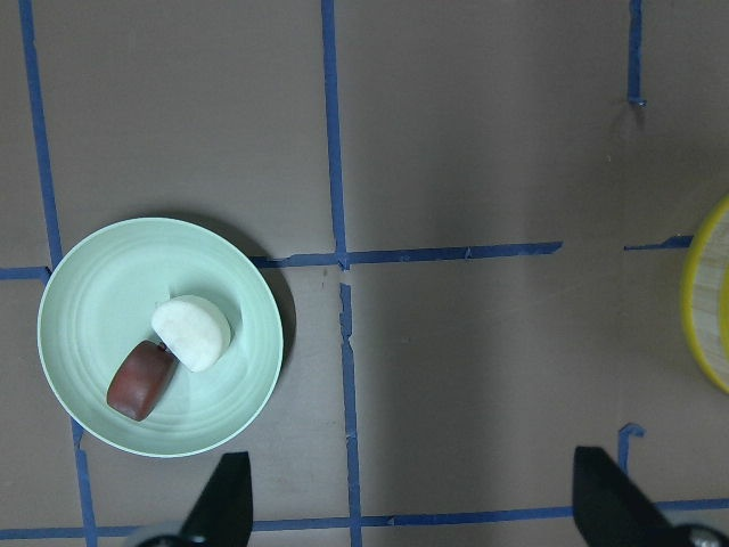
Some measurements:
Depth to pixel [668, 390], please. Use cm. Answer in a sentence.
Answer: The distance from the camera to pixel [668, 390] is 46.4 centimetres.
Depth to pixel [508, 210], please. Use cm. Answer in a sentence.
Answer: The distance from the camera to pixel [508, 210] is 44.4 centimetres.
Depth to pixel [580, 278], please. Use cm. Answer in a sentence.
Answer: The distance from the camera to pixel [580, 278] is 45.1 centimetres.
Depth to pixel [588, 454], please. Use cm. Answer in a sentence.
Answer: The distance from the camera to pixel [588, 454] is 14.1 centimetres.
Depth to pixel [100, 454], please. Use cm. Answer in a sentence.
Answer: The distance from the camera to pixel [100, 454] is 47.3 centimetres.
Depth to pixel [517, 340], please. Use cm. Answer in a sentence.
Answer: The distance from the camera to pixel [517, 340] is 45.8 centimetres.
